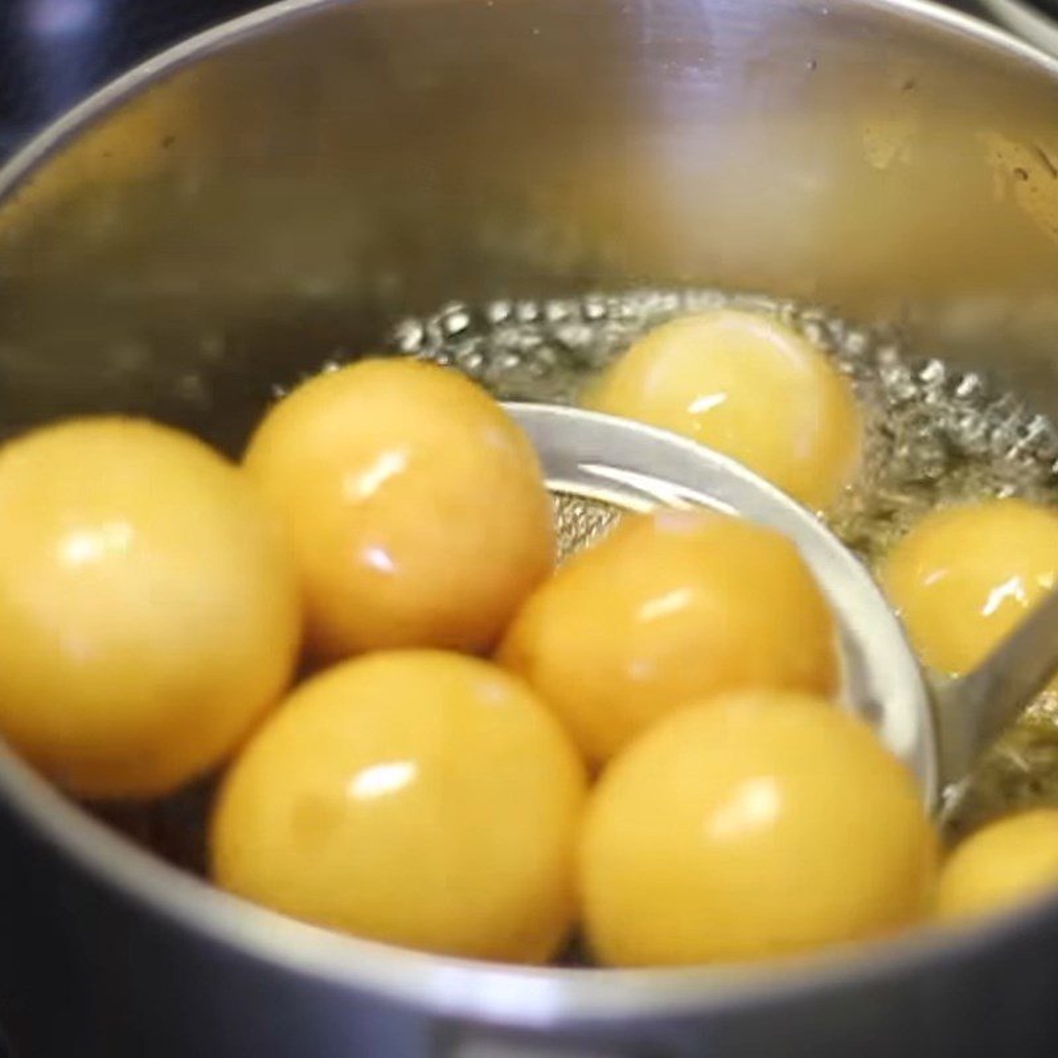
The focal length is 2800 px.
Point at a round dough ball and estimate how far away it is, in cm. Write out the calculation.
Position in the image: (410, 810)
Edge pixels: (225, 783), (574, 831)
Apparent size = sqrt((574 - 225)^2 + (831 - 783)^2) = 352 px
Physical size: about 4.2 cm
Distance = focal length * physical size / apparent size = 2800 * 4.2 / 352 = 33.4 cm
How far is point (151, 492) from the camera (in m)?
0.348
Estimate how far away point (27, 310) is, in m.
0.397
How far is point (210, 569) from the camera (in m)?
0.345
